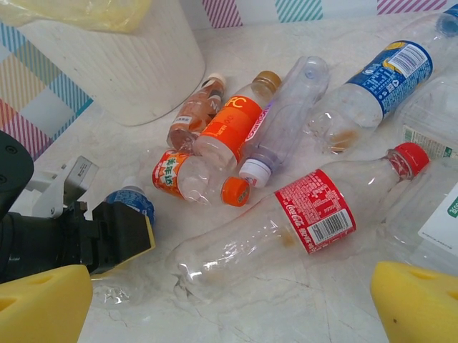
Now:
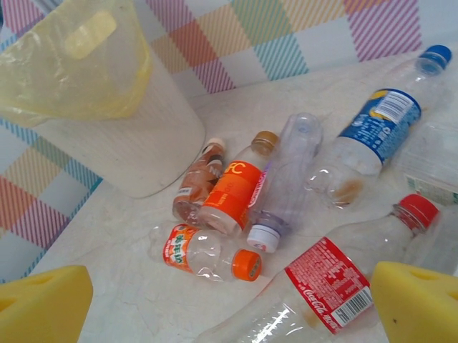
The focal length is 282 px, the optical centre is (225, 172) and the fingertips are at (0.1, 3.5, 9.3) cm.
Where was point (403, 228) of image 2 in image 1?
[393, 172]
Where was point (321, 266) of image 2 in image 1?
[306, 187]
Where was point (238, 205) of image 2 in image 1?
[236, 137]
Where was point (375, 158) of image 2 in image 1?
[377, 110]
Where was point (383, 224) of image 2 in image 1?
[375, 165]
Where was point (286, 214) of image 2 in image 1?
[279, 155]
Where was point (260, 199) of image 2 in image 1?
[258, 134]
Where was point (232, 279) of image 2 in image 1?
[220, 204]
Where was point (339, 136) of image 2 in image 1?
[347, 83]
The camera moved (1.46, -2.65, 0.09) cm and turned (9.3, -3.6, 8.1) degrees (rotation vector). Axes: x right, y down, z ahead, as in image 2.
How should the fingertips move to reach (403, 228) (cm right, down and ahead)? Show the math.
In image 1: (393, 172)
Lens distortion: small
Corrected for the turn = (393, 172) rotated by (-9.3, 3.6, -8.1) degrees = (421, 193)
Parallax in y = 193 - 228 = -35 px
Pixels from centre = 193 - 172 = 21 px
Depth = (focal length × move down - pixels from centre × move ahead) / parallax = (282 × (-2.65) - 21 × 0.09) / (-35) = (-747.3 - 1.89) / (-35) = -749.19 / (-35) = 21.4 cm
Right of the camera ≈ 13.7 cm
Down from the camera ≈ 4.3 cm
Offset = (right, down, depth) - fingertips = (13.7, 4.3, 21.4) - (0.1, 3.5, 9.3) = (13.6, 0.8, 12.1) cm
Between the fingers? no
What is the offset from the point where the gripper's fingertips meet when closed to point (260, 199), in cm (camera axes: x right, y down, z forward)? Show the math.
In image 1: (258, 134)
Lens distortion: small
Corrected for the turn = (258, 134) rotated by (-9.3, 3.6, -8.1) degrees = (273, 174)
Parallax in y = 174 - 199 = -25 px
Pixels from centre = 174 - 172 = 2 px
Depth = (focal length × move down - pixels from centre × move ahead) / parallax = (282 × (-2.65) - 2 × 0.09) / (-25) = (-747.3 - 0.18) / (-25) = -747.48 / (-25) = 29.9 cm
Right of the camera = (x - centre x) × depth / focal length = (260 - 225) × 29.9 / 282 = 3.7 cm
Down from the camera = (y - centre y) × depth / focal length = (199 - 172) × 29.9 / 282 = 2.9 cm
Offset = (right, down, depth) - fingertips = (3.7, 2.9, 29.9) - (0.1, 3.5, 9.3) = (3.6, -0.6, 20.6) cm
Between the fingers? no
